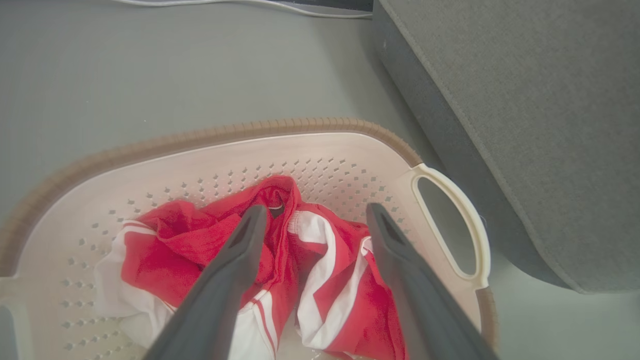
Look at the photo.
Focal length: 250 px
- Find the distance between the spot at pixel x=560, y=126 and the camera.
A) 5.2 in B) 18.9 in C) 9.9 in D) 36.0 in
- C
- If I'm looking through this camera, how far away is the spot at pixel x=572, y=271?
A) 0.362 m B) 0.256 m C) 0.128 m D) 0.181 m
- B
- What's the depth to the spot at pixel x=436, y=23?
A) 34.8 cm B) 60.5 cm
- A
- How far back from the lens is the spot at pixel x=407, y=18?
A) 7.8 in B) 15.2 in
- B
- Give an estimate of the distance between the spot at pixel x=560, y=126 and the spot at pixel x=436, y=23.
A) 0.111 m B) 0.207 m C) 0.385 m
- B
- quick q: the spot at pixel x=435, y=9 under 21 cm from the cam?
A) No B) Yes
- A
